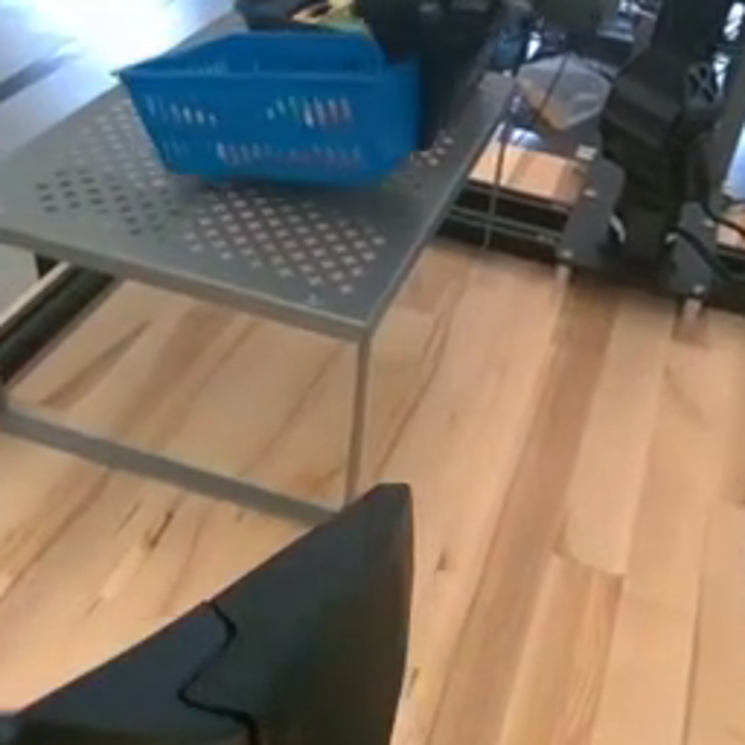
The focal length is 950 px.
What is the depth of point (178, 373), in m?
0.62
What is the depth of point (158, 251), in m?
0.46
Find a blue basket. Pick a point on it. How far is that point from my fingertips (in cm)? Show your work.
Where the fingertips would meet: pixel (597, 522), depth ~ 11.0 cm
Blue basket: pixel (275, 106), depth ~ 46.8 cm
Ahead = object depth - fingertip depth = 46.8 - 11.0 = 35.8 cm
Right of the fingertips ~ -12.7 cm
Down from the fingertips ~ -14.4 cm
Distance = sqrt(ahead**2 + right**2 + down**2) = sqrt(35.8**2 + (-12.7)**2 + (-14.4)**2) = 40.6 cm
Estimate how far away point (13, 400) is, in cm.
57.9
